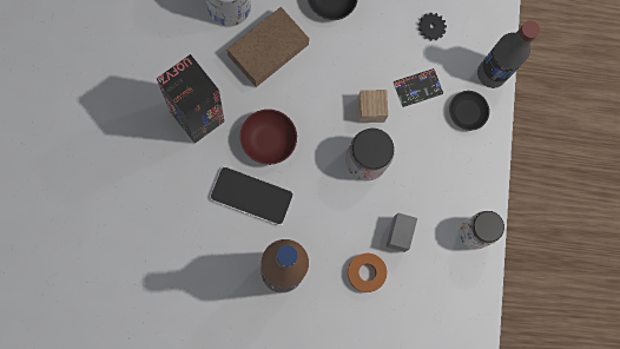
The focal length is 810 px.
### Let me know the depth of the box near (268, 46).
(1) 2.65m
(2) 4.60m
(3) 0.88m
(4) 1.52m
4

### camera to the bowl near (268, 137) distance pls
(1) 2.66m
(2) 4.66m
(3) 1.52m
3

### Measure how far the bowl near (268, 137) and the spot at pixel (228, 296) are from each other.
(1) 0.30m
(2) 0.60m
1

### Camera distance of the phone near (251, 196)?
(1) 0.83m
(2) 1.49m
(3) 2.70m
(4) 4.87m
2

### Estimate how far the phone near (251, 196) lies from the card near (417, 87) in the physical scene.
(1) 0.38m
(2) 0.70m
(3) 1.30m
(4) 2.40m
1

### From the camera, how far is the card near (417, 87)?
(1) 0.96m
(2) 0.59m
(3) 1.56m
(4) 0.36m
3

